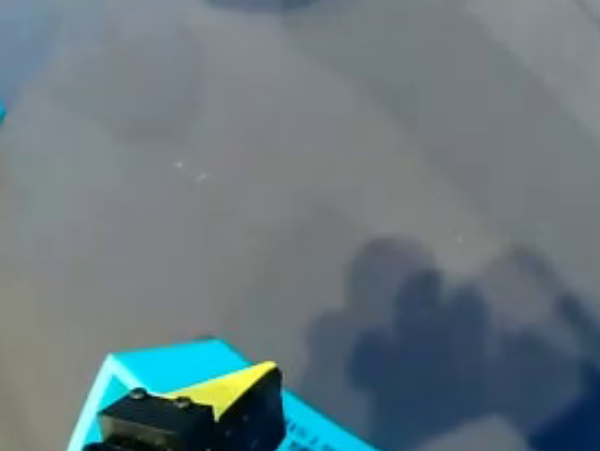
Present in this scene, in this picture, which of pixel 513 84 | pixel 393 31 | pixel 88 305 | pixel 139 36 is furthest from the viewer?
pixel 139 36

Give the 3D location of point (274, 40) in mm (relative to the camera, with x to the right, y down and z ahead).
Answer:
(-31, -167, 406)

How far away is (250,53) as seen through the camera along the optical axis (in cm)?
41.0

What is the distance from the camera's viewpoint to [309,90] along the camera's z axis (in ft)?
1.272

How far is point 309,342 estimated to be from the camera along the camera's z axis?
1.162 ft

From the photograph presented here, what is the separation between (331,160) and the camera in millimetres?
372

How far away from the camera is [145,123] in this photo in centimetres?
42.8

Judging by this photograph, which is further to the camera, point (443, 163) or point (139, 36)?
point (139, 36)

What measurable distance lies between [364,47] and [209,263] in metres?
0.227

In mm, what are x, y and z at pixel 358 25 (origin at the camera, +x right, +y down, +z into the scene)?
(44, -179, 388)

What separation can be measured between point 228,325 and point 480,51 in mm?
312

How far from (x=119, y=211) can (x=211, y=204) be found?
0.101 m

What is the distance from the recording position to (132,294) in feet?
1.322

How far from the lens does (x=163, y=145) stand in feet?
1.371

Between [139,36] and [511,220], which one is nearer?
[511,220]

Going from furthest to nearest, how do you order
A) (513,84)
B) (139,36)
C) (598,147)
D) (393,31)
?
(139,36) → (393,31) → (513,84) → (598,147)

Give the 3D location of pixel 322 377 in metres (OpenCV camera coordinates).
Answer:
(0.013, 0.117, 0.348)

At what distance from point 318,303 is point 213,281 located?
0.301 feet

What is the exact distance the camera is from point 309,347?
354 millimetres

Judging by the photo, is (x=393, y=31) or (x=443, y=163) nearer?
(x=443, y=163)

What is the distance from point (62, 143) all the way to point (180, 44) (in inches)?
6.61

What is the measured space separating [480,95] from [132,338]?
371 mm

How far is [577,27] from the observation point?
33.5cm
